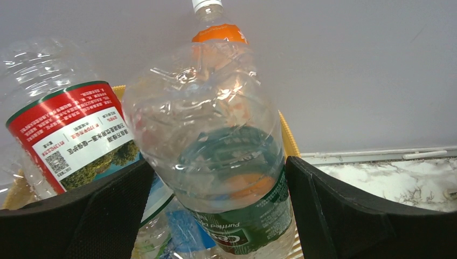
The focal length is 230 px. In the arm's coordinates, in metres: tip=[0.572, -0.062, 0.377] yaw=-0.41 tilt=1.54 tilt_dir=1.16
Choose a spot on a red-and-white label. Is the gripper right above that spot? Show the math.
Red-and-white label: pixel (69, 128)
Spot straight below the gripper: (219, 161)
Gap right in the image ≈ -0.083 m
Gap up in the image ≈ 0.003 m
Image right, in the arm's axes = (cos(yaw), sin(yaw)) = (cos(-0.41), sin(-0.41)) = (0.917, -0.399)
Image up, in the arm's axes = (-sin(yaw), cos(yaw)) = (0.399, 0.917)
Move = gap right × image right + gap up × image up = -0.083 × (0.917, -0.399) + 0.003 × (0.399, 0.917) = (-0.075, 0.036) m
New position = tip + move = (0.572, -0.062) + (-0.075, 0.036) = (0.497, -0.026) m
Length of the move = √((-0.075)² + 0.036²) = 0.083 m
Lined up (within 0.02 m)? 0.083 ≥ 0.02, so no
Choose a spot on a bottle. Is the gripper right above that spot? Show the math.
Bottle: pixel (212, 148)
Spot straight below the gripper: (219, 161)
Gap right in the image ≈ -0.004 m
Gap up in the image ≈ -0.016 m, ignoring height (the point only appears above the landing spot because of the viewpoint)
Image right, in the arm's axes = (cos(yaw), sin(yaw)) = (cos(-0.41), sin(-0.41)) = (0.917, -0.399)
Image up, in the arm's axes = (-sin(yaw), cos(yaw)) = (0.399, 0.917)
Move = gap right × image right + gap up × image up = -0.004 × (0.917, -0.399) + (-0.016) × (0.399, 0.917) = (-0.010, -0.013) m
New position = tip + move = (0.572, -0.062) + (-0.010, -0.013) = (0.562, -0.075) m
Length of the move = √((-0.010)² + (-0.013)²) = 0.016 m
Lined up (within 0.02 m)? 0.016 < 0.02, so yes
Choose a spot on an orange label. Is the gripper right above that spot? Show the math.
Orange label: pixel (227, 32)
Spot straight below the gripper: (219, 161)
Gap right in the image ≈ 0.004 m
Gap up in the image ≈ 0.131 m
Image right, in the arm's axes = (cos(yaw), sin(yaw)) = (cos(-0.41), sin(-0.41)) = (0.917, -0.399)
Image up, in the arm's axes = (-sin(yaw), cos(yaw)) = (0.399, 0.917)
Move = gap right × image right + gap up × image up = 0.004 × (0.917, -0.399) + 0.131 × (0.399, 0.917) = (0.056, 0.119) m
New position = tip + move = (0.572, -0.062) + (0.056, 0.119) = (0.628, 0.057) m
Length of the move = √(0.056² + 0.119²) = 0.132 m
Lined up (within 0.02 m)? 0.132 ≥ 0.02, so no
